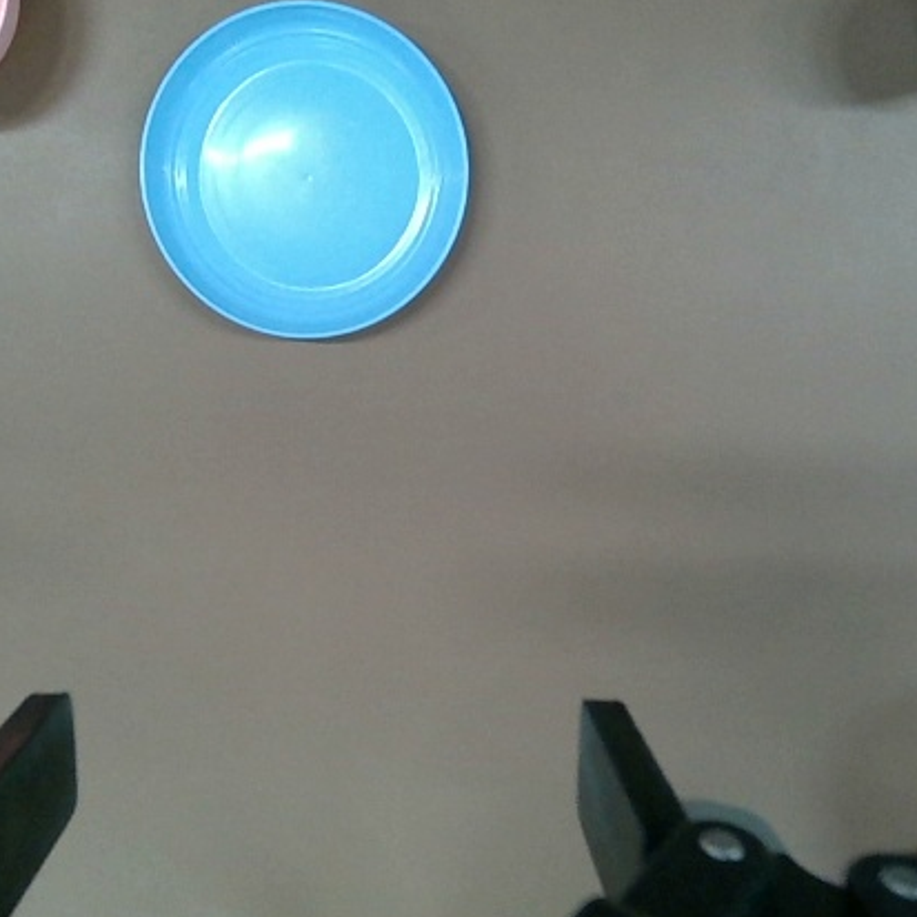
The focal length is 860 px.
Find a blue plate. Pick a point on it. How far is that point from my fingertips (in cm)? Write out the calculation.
Where the fingertips would meet: pixel (335, 720), depth ≈ 16.4 cm
Blue plate: pixel (305, 160), depth ≈ 53.1 cm
Ahead = object depth − fingertip depth = 53.1 − 16.4 = 36.7 cm
Right of the fingertips ≈ -4.3 cm
Down from the fingertips ≈ -21.2 cm
Straight-line distance = √(ahead² + right² + down²) = √(36.7² + (-4.3)² + (-21.2)²) = 42.6 cm
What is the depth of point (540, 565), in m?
0.577
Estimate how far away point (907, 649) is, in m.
0.580
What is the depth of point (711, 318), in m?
0.547
